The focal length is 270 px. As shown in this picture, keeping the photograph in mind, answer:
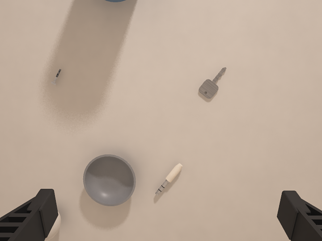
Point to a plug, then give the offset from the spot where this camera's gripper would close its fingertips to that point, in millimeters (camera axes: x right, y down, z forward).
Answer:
(169, 177), offset (10, 49, 284)

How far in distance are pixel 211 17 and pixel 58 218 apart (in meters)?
0.380

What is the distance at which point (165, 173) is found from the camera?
42.0 centimetres

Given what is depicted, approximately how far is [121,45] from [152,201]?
0.247 metres

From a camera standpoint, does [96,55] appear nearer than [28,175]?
Yes

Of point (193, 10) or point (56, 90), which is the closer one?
point (193, 10)

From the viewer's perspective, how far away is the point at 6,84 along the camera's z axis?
424 millimetres

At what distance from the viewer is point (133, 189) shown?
0.403 metres

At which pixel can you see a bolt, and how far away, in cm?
(56, 77), 41.2 cm

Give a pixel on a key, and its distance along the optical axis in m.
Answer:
(210,85), 0.397 m

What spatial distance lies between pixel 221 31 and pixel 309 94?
156mm

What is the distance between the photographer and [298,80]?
15.30 inches

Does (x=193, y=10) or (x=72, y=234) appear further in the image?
(x=72, y=234)

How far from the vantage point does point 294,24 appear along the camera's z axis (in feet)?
1.249

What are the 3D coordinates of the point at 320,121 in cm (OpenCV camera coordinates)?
(23.3, 0.2, 39.3)

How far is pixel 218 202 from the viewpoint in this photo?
418 millimetres

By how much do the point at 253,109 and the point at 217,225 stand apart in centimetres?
18.9

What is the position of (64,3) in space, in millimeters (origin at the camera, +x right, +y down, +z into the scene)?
(-145, -176, 403)

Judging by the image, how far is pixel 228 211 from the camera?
419 millimetres

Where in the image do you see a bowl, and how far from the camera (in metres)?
[109, 179], 0.424 metres

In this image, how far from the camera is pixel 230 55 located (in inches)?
15.45
